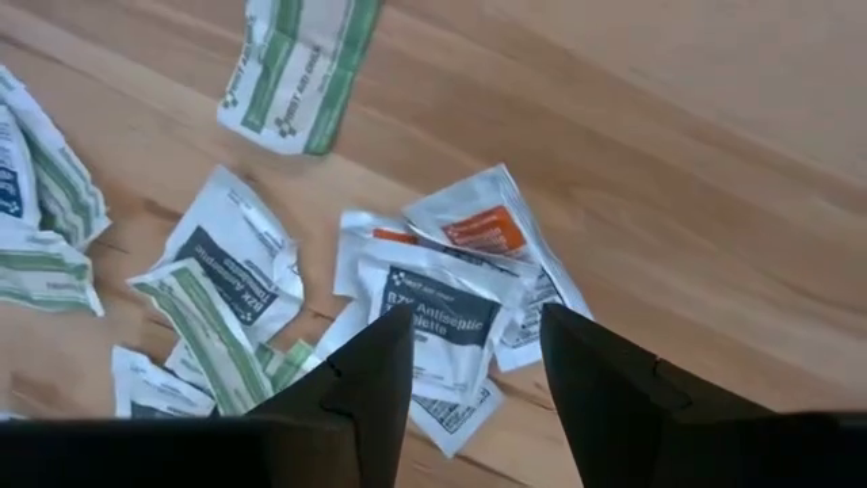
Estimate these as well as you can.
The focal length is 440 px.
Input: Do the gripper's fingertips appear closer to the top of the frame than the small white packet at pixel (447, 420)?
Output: yes
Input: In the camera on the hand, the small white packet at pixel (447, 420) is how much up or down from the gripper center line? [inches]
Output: 2.4 down
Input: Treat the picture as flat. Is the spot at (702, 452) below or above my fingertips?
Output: below
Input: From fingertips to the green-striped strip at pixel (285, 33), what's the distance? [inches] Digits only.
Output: 3.8
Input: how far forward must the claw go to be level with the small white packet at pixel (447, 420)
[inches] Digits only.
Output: 1.2
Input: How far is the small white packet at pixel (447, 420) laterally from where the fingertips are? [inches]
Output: 0.3 left
